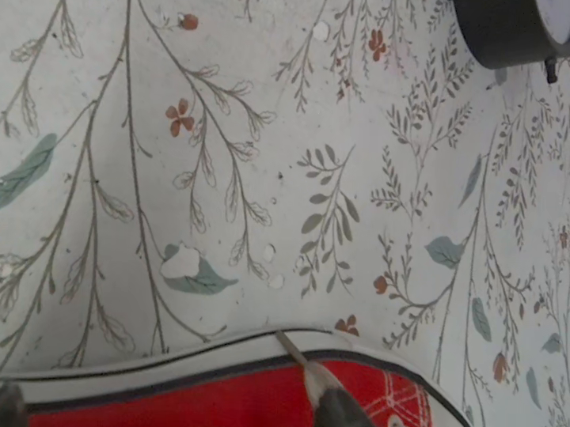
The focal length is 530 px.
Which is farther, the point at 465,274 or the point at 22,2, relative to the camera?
the point at 465,274

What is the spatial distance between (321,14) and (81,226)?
14.2 cm

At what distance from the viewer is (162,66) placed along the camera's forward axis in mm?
173

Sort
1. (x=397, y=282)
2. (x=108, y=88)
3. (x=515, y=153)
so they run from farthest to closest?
(x=515, y=153) > (x=397, y=282) > (x=108, y=88)

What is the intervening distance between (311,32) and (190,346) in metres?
0.131

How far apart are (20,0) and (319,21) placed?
0.447 feet

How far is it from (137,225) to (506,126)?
282 millimetres

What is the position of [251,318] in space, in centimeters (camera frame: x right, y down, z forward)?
(-1.4, 3.5, 20.9)

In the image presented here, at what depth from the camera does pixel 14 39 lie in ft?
0.439

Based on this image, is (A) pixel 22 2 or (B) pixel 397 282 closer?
(A) pixel 22 2

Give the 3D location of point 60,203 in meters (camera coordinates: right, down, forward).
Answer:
(-0.066, -0.002, 0.148)

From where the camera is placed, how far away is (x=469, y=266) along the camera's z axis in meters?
0.338

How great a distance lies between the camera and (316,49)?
23.3cm

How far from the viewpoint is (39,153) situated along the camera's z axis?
0.142 meters

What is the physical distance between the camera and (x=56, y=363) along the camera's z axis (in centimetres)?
15.1

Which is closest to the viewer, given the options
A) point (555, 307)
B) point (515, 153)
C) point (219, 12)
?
point (219, 12)

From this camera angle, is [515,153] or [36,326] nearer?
[36,326]

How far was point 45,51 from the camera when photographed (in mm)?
141

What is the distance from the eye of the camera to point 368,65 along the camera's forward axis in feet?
0.859

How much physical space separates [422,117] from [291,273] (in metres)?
0.123

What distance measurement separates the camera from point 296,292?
228mm

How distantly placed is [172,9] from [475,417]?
0.901ft

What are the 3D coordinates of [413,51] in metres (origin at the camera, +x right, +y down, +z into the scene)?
(0.066, -0.081, 0.291)
